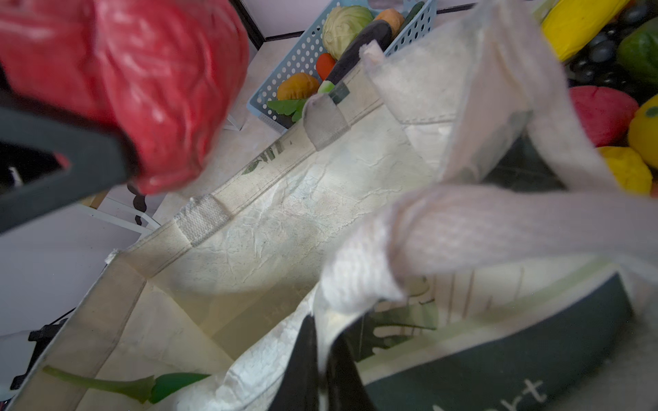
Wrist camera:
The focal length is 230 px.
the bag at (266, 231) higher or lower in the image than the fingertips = higher
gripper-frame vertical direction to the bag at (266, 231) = down
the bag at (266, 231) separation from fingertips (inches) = 5.6
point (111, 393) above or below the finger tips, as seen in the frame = below
